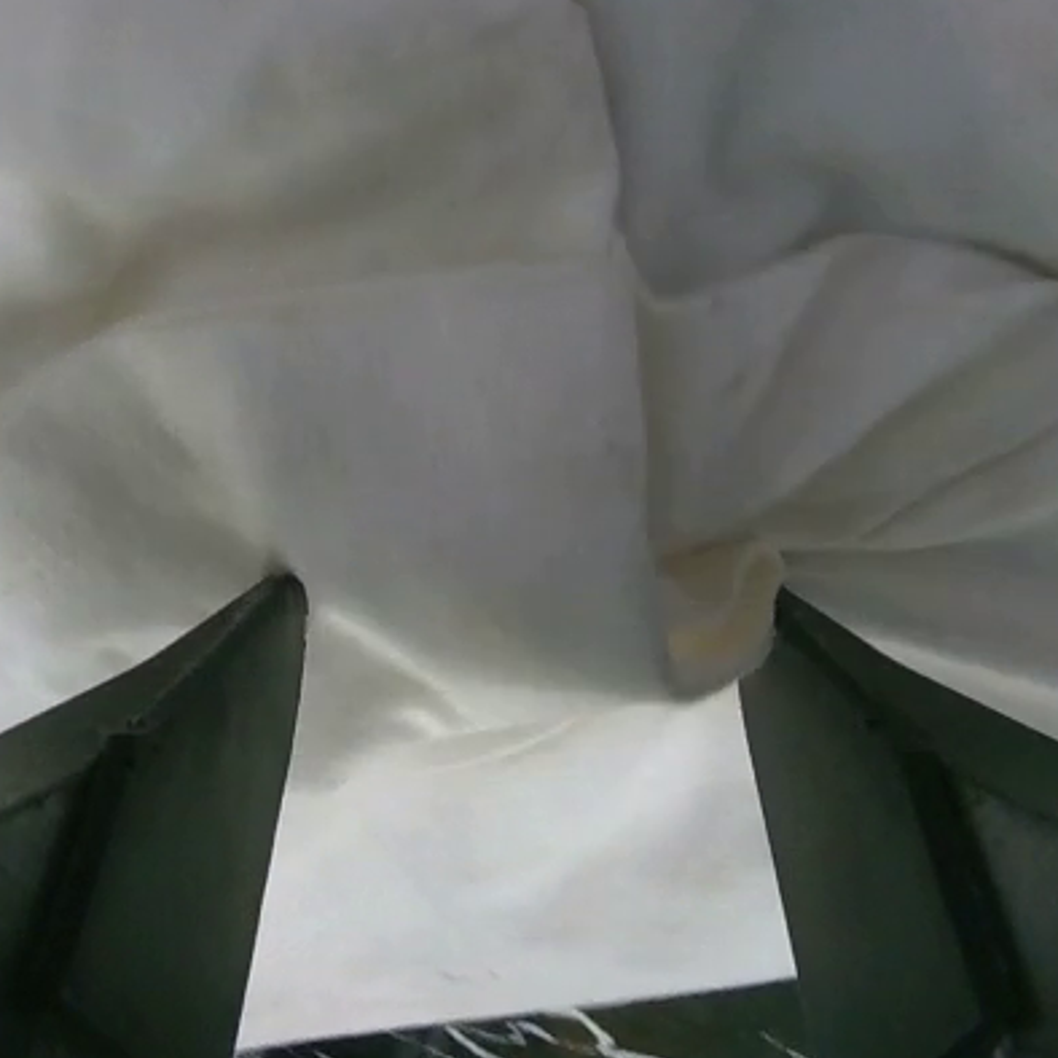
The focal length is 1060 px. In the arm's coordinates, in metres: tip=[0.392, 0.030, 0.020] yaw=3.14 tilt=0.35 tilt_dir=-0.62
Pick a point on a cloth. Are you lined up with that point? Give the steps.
Cloth: pixel (162, 224)
Spot straight below the gripper: (516, 602)
Gap right in the image: about -0.042 m
Gap up in the image: about 0.054 m
Image right, in the arm's axes = (cos(yaw), sin(yaw)) = (cos(3.14), sin(3.14)) = (-1.000, 0.002)
Image up, in the arm's axes = (-sin(yaw), cos(yaw)) = (-0.002, -1.000)
Move = gap right * image right + gap up * image up = -0.042 * (-1.000, 0.002) + 0.054 * (-0.002, -1.000) = (0.042, -0.054) m
Target = tip + move = (0.392, 0.030) + (0.042, -0.054) = (0.434, -0.024) m
Distance to move = sqrt(0.042^2 + (-0.054)^2) = 0.068 m
Lined up (within 0.02 m)? 0.068 >= 0.02, so no
